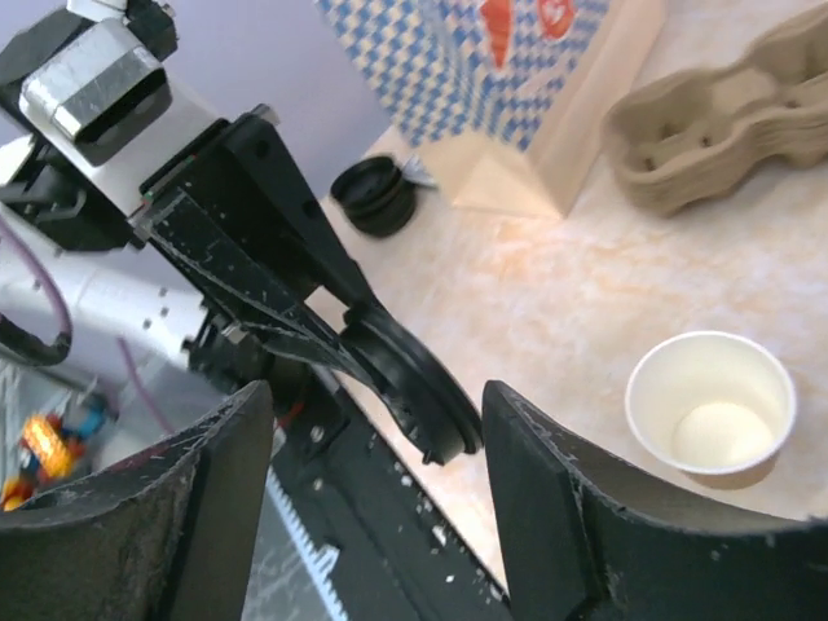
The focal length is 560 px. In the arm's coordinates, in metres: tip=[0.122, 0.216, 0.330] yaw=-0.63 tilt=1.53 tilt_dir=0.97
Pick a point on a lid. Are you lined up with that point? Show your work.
Lid: pixel (417, 383)
Spot straight below the gripper: (642, 598)
Offset right in the image ≈ -0.025 m
Offset up in the image ≈ 0.044 m
Image right, in the arm's axes = (cos(yaw), sin(yaw)) = (cos(-0.63), sin(-0.63)) = (0.808, -0.589)
Image up, in the arm's axes = (-sin(yaw), cos(yaw)) = (0.589, 0.808)
Move = offset right × image right + offset up × image up = -0.025 × (0.808, -0.589) + 0.044 × (0.589, 0.808) = (0.006, 0.050) m
Goal = tip + move = (0.122, 0.216) + (0.006, 0.050) = (0.128, 0.266) m
Distance to move = √(0.006² + 0.050²) = 0.050 m
Lined up (within 0.02 m)? 0.050 ≥ 0.02, so no
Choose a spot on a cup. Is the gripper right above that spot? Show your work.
Cup: pixel (712, 408)
Spot straight below the gripper: (642, 598)
Offset right in the image ≈ 0.080 m
Offset up in the image ≈ 0.118 m
Image right, in the arm's axes = (cos(yaw), sin(yaw)) = (cos(-0.63), sin(-0.63)) = (0.808, -0.589)
Image up, in the arm's axes = (-sin(yaw), cos(yaw)) = (0.589, 0.808)
Move = offset right × image right + offset up × image up = 0.080 × (0.808, -0.589) + 0.118 × (0.589, 0.808) = (0.134, 0.048) m
Goal = tip + move = (0.122, 0.216) + (0.134, 0.048) = (0.256, 0.264) m
Distance to move = √(0.134² + 0.048²) = 0.142 m
Lined up (within 0.02 m)? 0.142 ≥ 0.02, so no
